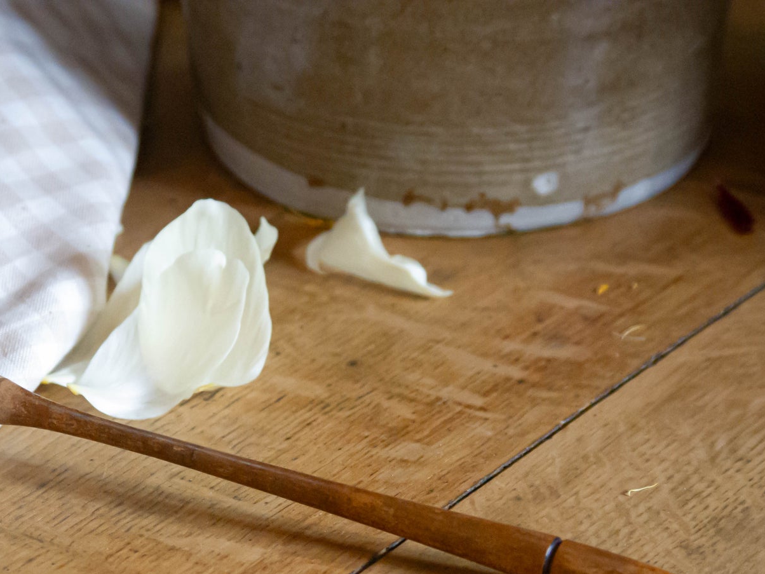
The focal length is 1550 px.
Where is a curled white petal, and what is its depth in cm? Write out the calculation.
Pixel: (178, 318)
Edges: (96, 407), (267, 222)
Span in pixels = √((267 − 96)² + (407 − 222)²) = 252 px
Actual span ≈ 7.3 cm
Depth = focal length × actual span / span in pixels = 1550 × 7.3 / 252 = 44.9 cm
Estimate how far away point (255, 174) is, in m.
0.544
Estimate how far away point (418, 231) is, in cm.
52.1
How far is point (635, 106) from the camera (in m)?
0.499
